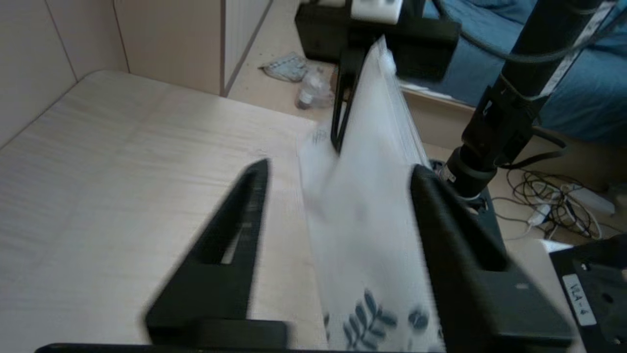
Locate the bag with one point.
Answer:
[372,220]

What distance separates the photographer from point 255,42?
185.8 cm

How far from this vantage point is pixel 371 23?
208 millimetres

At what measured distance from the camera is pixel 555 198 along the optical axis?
1558 millimetres

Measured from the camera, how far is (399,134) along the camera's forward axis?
16.0 cm

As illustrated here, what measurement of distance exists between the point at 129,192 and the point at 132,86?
16.4 centimetres

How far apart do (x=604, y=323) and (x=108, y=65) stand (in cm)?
56.4

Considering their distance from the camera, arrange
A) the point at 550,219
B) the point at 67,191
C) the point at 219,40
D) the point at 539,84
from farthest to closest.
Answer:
the point at 550,219, the point at 539,84, the point at 219,40, the point at 67,191

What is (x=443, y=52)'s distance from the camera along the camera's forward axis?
0.674 ft

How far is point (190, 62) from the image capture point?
395 mm

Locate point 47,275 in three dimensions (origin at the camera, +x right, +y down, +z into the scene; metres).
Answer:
(-0.212, 0.074, 0.251)

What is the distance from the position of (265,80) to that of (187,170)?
142.3 cm

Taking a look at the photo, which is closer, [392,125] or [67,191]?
[392,125]

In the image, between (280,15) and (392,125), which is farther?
(280,15)

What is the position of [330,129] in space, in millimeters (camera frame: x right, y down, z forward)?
(11, -36, 218)

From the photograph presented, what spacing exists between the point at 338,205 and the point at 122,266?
202 millimetres

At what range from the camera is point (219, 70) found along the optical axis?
0.399 meters

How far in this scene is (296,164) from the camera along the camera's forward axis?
38.1 centimetres
